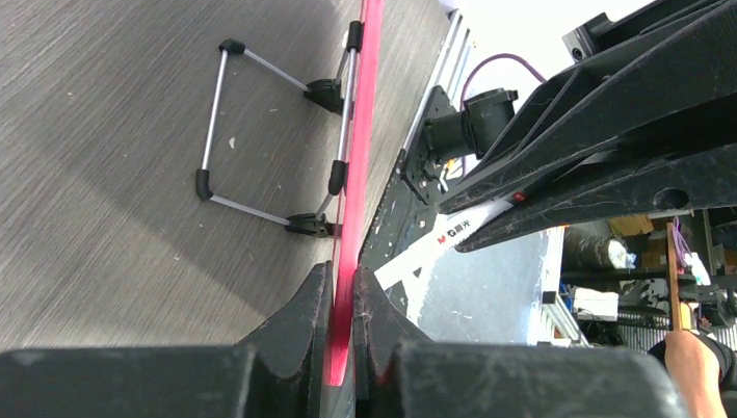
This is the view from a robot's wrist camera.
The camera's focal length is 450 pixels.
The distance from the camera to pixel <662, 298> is 139.1 in.
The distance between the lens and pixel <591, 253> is 131.4 in.
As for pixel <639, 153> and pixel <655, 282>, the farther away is pixel <655, 282>.
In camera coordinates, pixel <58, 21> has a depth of 11.8 in.
